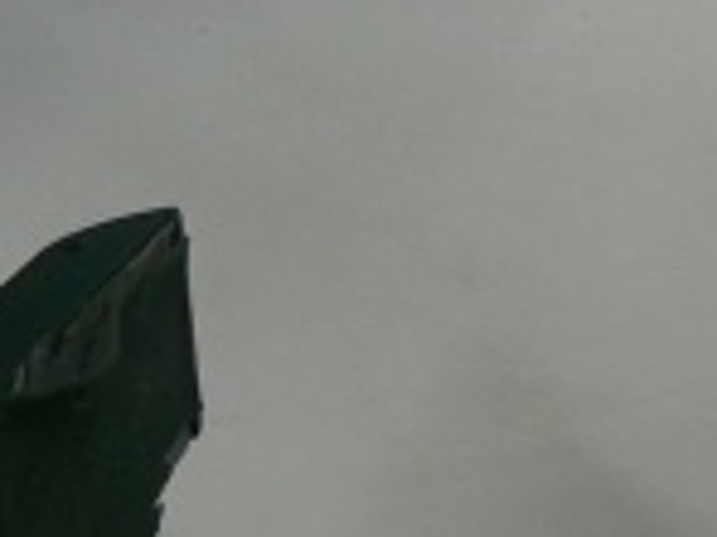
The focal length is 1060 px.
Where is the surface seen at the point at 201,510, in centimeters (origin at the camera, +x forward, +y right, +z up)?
(13.0, -1.8, -2.8)

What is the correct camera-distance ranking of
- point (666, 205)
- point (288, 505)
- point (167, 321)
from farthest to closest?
point (666, 205), point (288, 505), point (167, 321)

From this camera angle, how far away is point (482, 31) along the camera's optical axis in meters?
0.168

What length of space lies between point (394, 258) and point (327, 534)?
3.9 cm

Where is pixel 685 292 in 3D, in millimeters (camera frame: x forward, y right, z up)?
(143, 46, -3)

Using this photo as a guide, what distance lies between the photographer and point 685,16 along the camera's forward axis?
170 millimetres

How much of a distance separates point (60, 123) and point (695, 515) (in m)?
0.103

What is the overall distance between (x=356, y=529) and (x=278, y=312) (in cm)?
3.1

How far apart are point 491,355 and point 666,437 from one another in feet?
0.082

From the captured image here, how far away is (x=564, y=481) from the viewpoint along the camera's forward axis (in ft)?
0.427

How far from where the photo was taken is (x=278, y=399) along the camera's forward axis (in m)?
0.137

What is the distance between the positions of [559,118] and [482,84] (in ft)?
0.044

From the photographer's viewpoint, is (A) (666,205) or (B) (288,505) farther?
(A) (666,205)

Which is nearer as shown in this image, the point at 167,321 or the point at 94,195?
the point at 167,321

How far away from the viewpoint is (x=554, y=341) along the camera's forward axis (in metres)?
0.140

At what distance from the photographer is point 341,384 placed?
137mm

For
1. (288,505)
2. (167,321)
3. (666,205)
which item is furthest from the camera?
(666,205)

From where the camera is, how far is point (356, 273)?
0.145 m

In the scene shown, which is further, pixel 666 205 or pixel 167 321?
pixel 666 205

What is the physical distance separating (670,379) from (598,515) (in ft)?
0.070

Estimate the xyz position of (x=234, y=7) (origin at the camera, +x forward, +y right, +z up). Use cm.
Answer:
(17.0, -1.9, 4.2)

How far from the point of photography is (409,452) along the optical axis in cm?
13.3

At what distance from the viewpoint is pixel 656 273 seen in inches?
5.70
